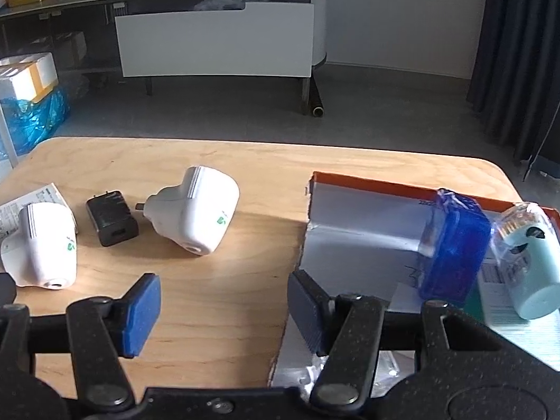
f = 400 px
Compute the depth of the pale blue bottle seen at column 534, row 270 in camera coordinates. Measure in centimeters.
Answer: Around 17.3cm
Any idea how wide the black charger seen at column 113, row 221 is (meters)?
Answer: Around 0.032m
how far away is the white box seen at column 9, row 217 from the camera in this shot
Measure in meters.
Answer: Around 0.303m
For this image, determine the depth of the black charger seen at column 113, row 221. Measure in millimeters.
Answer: Around 306mm
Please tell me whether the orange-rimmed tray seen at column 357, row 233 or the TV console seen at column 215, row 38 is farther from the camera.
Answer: The TV console
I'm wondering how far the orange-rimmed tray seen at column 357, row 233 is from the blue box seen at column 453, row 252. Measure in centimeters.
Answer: Around 11.1cm
